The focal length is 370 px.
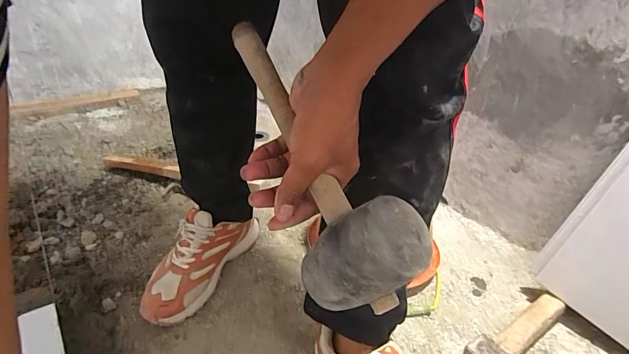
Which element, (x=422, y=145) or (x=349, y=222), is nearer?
(x=349, y=222)

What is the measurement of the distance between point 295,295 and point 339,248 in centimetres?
45.2

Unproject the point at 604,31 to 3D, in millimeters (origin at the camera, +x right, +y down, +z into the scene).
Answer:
(494, -249, 628)

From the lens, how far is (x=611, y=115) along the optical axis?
0.650 meters

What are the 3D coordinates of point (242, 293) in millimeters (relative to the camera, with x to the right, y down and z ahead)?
(-135, 217, 686)

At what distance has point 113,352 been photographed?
570 millimetres

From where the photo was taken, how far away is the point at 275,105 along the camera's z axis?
1.154ft

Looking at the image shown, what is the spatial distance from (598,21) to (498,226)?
0.455 m

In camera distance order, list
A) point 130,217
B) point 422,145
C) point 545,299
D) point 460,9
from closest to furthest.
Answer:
point 460,9, point 422,145, point 545,299, point 130,217

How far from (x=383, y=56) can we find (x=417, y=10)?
1.77 inches

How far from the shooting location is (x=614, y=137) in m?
0.655

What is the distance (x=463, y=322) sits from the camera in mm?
662

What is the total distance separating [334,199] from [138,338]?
47.8cm

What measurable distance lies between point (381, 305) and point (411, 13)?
23.3cm

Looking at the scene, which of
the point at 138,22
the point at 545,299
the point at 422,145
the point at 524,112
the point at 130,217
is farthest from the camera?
the point at 138,22

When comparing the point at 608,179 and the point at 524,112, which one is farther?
the point at 524,112

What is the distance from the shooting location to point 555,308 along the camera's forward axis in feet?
2.144

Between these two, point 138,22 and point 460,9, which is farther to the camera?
point 138,22

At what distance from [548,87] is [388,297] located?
64.4cm

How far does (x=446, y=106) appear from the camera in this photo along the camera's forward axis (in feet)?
1.211

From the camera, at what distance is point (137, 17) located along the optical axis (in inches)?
59.33

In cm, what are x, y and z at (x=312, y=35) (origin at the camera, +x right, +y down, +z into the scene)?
(-0.5, -47.8, 123.9)

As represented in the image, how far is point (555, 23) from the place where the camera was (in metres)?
0.681
